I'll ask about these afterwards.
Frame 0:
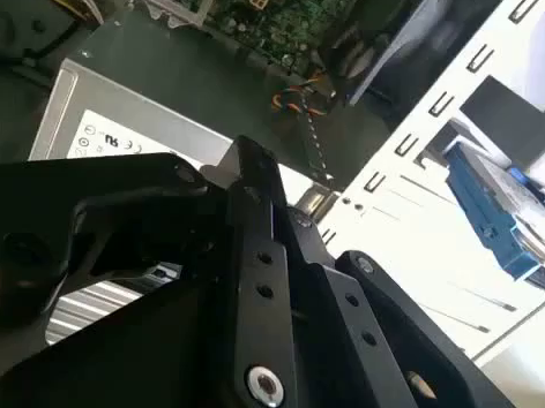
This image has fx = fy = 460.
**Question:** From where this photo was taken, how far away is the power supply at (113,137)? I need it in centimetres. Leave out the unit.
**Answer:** 20.9

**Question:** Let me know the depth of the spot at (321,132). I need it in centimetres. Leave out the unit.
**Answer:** 28.0

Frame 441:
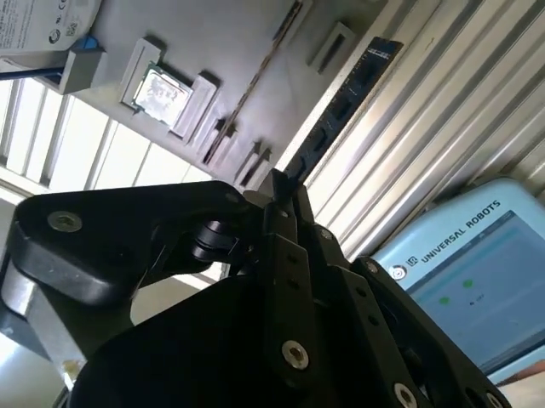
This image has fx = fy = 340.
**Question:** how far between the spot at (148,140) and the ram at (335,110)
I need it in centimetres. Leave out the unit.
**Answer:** 21.1

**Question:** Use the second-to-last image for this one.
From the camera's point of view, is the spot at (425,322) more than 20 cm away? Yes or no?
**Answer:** no

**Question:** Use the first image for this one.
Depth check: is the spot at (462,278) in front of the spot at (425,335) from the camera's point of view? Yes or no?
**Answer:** no

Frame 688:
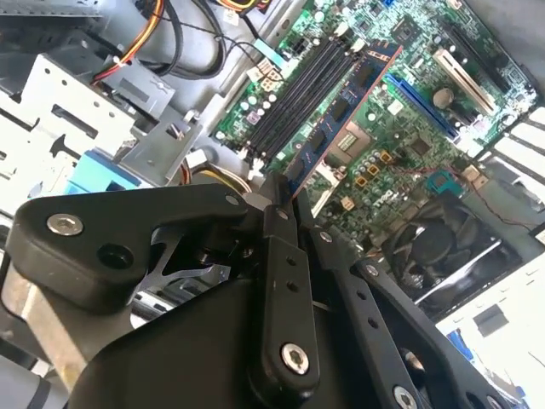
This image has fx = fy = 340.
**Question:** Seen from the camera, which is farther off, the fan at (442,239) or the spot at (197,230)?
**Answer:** fan at (442,239)

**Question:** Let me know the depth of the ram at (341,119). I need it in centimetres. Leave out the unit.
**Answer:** 13.7

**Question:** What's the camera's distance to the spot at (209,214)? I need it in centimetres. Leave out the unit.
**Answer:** 9.7

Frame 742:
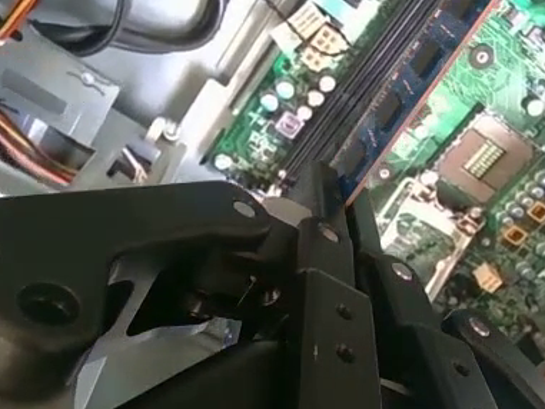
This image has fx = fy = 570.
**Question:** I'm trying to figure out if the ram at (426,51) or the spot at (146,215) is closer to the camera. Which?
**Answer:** spot at (146,215)

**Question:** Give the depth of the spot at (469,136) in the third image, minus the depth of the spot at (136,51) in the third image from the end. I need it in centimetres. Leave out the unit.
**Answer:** 11.2

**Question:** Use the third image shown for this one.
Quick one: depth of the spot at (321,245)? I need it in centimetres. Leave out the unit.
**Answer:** 11.3

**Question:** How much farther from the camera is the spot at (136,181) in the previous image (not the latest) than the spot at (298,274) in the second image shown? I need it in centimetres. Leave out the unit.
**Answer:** 13.5

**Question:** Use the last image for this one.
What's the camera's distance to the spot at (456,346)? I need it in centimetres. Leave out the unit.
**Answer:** 9.4

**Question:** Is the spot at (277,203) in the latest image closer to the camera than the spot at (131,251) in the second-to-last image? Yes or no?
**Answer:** no

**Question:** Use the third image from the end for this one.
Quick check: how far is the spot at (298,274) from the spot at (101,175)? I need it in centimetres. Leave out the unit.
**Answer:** 28.5

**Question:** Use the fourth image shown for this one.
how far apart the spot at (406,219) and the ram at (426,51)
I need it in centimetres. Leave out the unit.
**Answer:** 17.8

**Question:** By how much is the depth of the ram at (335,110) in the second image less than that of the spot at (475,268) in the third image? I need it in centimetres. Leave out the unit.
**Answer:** 13.9

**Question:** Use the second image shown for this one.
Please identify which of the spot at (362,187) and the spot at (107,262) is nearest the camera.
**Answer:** spot at (107,262)

